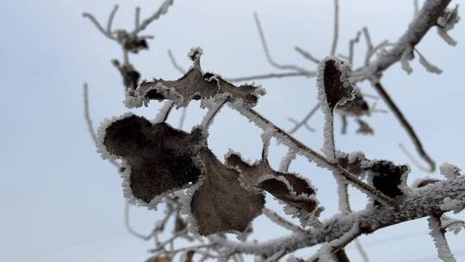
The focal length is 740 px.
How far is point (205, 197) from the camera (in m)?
0.35
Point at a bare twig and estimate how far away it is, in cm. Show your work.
Pixel: (316, 157)
Edges: (233, 105), (395, 205)
Size in pixels = √((395 - 233)² + (205 - 105)²) = 190 px
Physical size ≈ 9.2 cm
Depth = focal length · physical size / size in pixels = 740 · 9.2 / 190 = 35.8 cm
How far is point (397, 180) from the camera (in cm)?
38.1
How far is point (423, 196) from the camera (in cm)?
37.7
